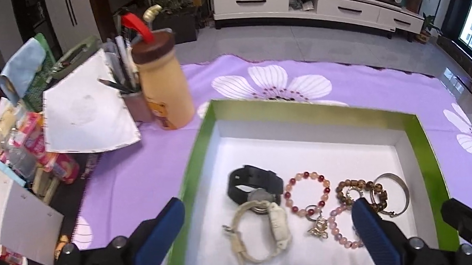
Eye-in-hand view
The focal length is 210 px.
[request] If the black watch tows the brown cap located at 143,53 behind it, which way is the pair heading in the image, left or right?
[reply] Right.
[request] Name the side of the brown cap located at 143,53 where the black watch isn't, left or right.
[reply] Left.
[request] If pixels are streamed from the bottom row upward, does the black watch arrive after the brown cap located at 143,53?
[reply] No.
